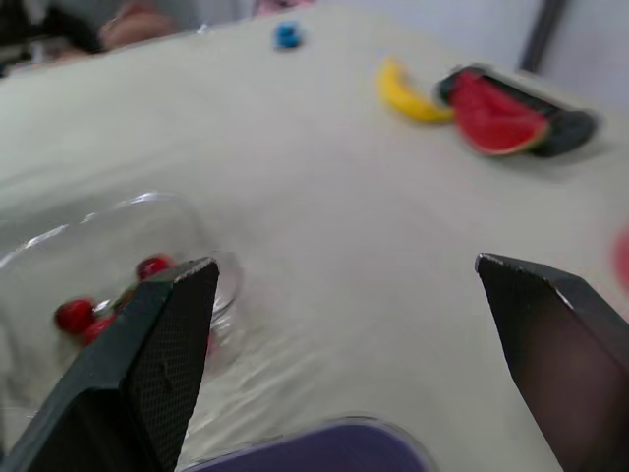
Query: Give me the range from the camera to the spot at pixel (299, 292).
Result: 34 centimeters
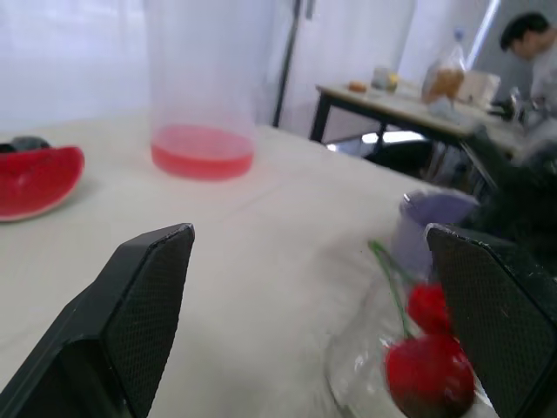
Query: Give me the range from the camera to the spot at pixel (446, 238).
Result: 9 centimeters
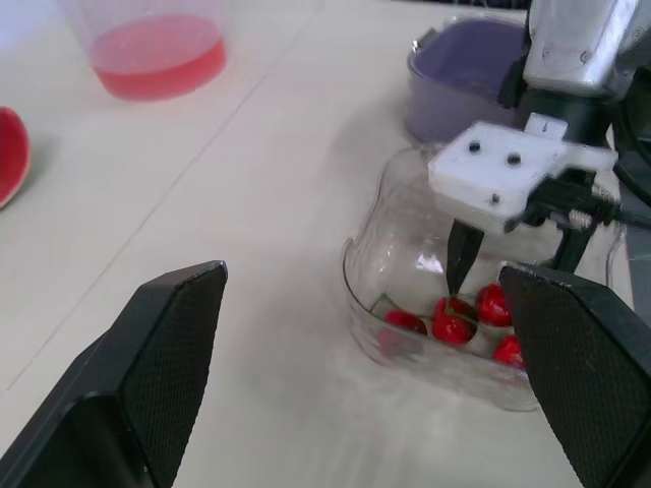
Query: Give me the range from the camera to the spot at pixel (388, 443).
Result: 23 centimeters
